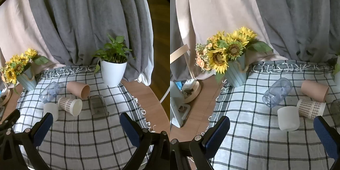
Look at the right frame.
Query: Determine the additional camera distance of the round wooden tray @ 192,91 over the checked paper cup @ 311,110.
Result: Approximately 24.9 cm
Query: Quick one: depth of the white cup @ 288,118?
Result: Approximately 26.0 cm
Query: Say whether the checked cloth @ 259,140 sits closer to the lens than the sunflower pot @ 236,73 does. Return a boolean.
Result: True
